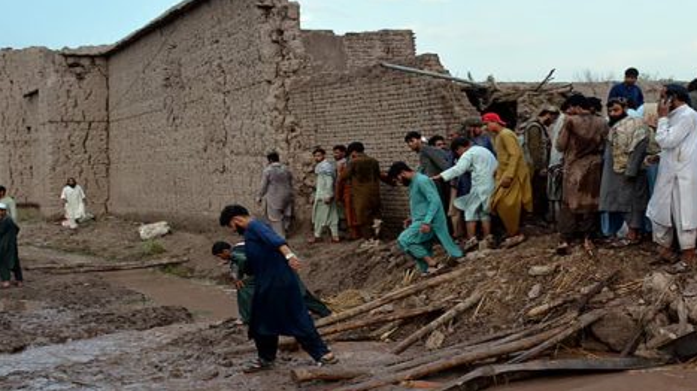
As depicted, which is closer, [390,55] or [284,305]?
[284,305]

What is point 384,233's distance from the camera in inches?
526

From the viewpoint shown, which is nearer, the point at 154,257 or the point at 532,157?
the point at 532,157

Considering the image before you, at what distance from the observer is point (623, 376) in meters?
7.05

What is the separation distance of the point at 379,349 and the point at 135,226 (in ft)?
45.8

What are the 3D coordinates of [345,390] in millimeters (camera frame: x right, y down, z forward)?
(-22, 1397, 7105)

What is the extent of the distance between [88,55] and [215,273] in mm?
10916

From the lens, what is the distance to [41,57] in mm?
25359

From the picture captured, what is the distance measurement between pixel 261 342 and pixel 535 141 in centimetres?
443

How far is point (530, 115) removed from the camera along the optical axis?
471 inches

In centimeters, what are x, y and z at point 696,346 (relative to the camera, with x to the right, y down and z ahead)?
(263, 115, 729)

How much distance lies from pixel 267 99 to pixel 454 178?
5.07 metres

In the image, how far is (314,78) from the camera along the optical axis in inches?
579

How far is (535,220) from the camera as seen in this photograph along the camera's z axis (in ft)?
36.4

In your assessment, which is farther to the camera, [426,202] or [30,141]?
[30,141]

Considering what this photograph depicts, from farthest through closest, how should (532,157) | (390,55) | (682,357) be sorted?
(390,55) > (532,157) > (682,357)

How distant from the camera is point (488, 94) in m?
12.4

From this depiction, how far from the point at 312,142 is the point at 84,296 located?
12.7ft

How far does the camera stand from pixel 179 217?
19.4 m

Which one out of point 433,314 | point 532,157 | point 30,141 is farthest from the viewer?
point 30,141

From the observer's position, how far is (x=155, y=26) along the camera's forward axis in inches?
784

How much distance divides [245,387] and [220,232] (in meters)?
9.50

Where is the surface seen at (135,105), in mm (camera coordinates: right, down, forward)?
(-4600, -1945, 22218)
